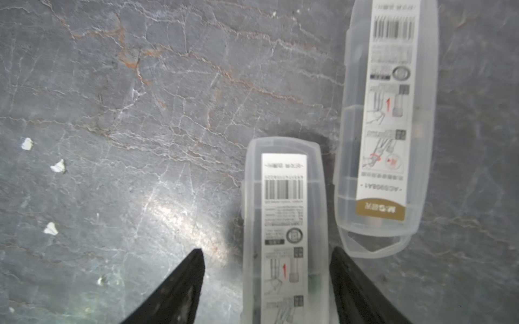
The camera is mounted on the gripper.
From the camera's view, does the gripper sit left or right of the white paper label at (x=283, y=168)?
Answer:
Left
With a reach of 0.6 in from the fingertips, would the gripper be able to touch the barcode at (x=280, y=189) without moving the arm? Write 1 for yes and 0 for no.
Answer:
0
